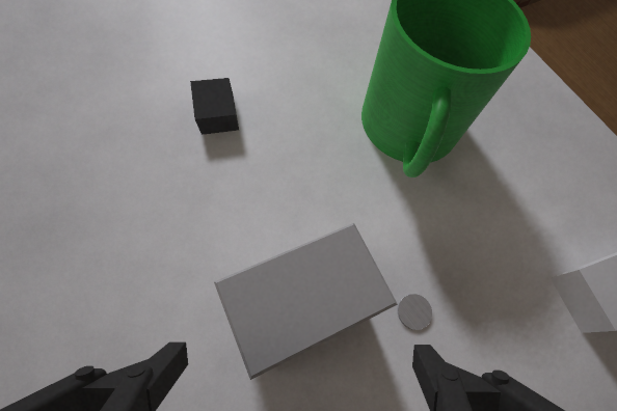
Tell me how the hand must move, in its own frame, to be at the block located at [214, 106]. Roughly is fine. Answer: left by 7 cm, up by 11 cm and forward by 13 cm
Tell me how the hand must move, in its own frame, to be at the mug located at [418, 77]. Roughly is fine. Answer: right by 6 cm, up by 11 cm and forward by 9 cm
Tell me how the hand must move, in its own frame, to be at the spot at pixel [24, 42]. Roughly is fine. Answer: left by 23 cm, up by 16 cm and forward by 17 cm
